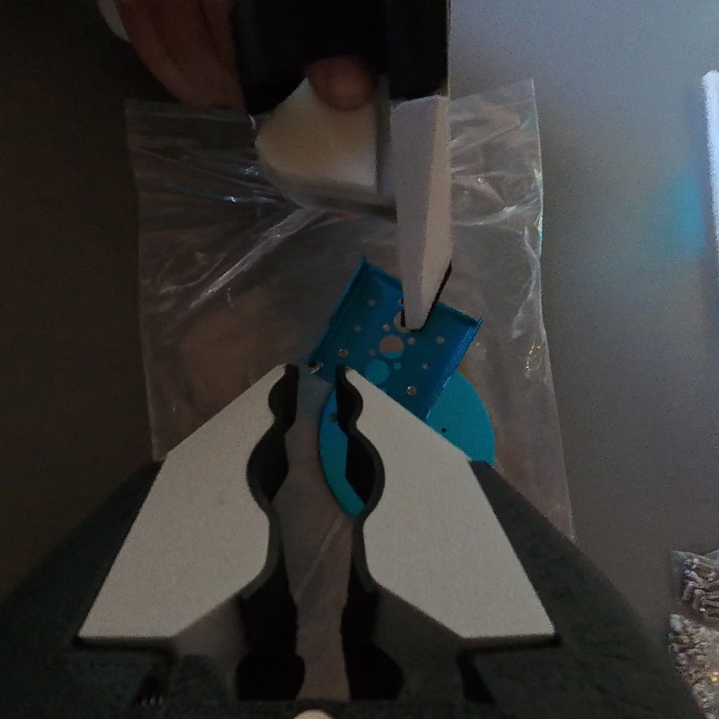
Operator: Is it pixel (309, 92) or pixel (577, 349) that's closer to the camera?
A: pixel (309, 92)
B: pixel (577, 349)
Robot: A: pixel (309, 92)
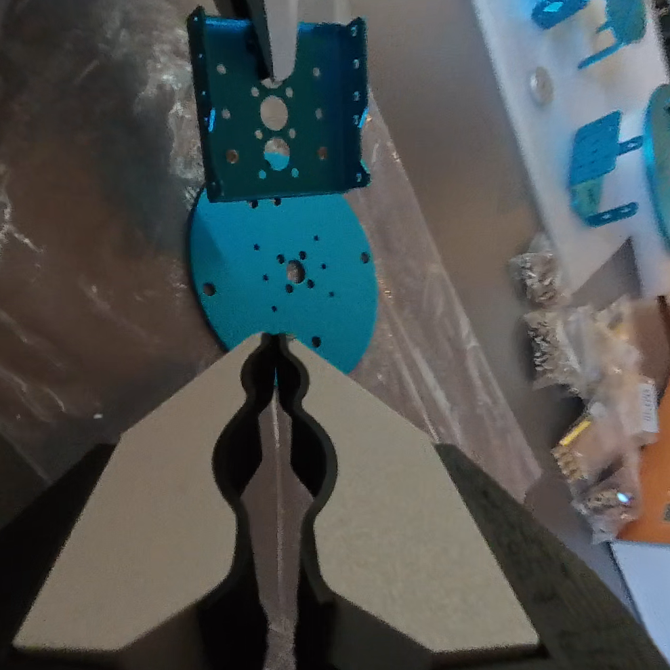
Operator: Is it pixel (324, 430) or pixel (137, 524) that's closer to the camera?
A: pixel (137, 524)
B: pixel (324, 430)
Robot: A: pixel (137, 524)
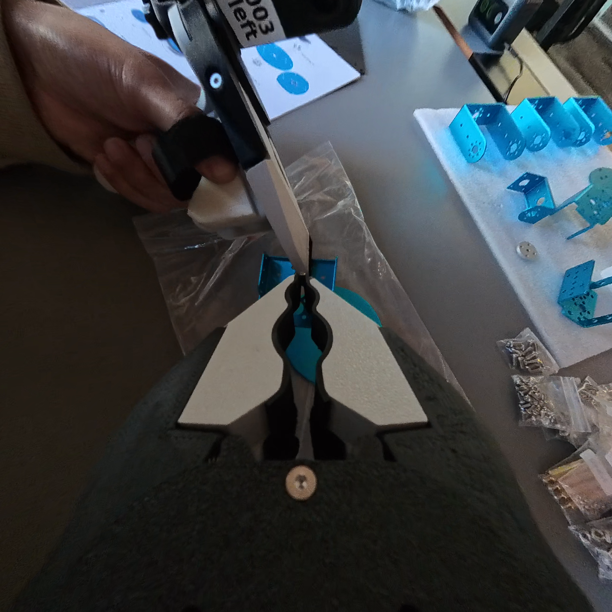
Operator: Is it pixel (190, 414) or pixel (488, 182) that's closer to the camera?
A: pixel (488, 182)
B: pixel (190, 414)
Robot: B: pixel (190, 414)
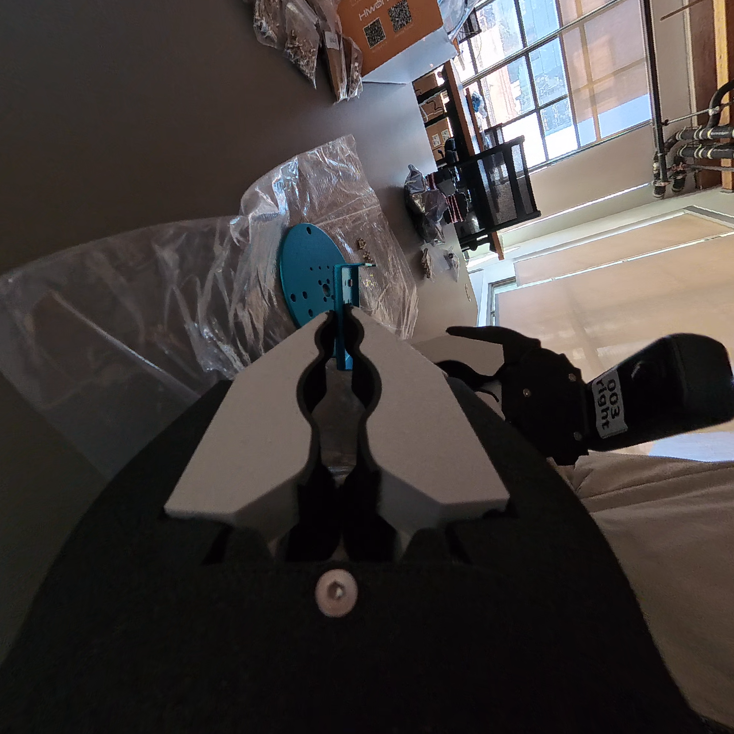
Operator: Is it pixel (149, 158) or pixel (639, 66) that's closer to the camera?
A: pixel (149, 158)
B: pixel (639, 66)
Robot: A: pixel (149, 158)
